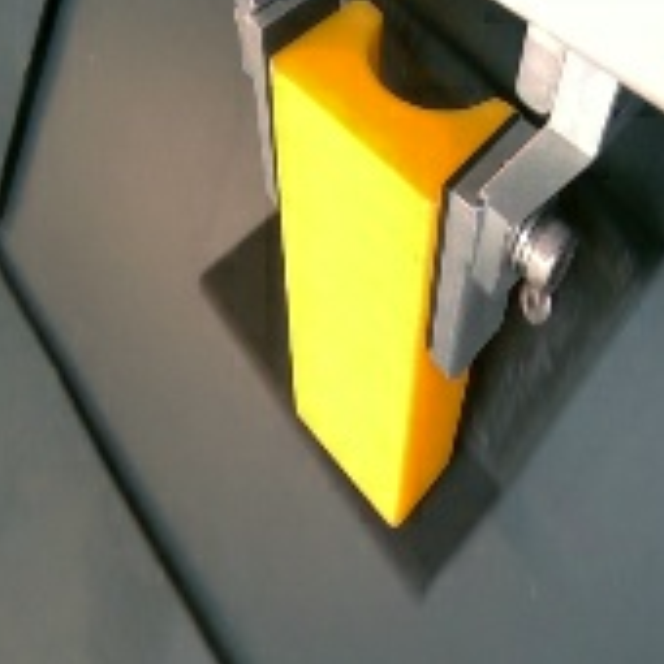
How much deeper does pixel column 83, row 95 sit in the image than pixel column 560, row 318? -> 13.1 centimeters.
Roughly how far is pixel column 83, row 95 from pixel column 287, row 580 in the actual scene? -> 21.2 centimeters.
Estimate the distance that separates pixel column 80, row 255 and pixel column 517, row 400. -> 24.3 centimeters.
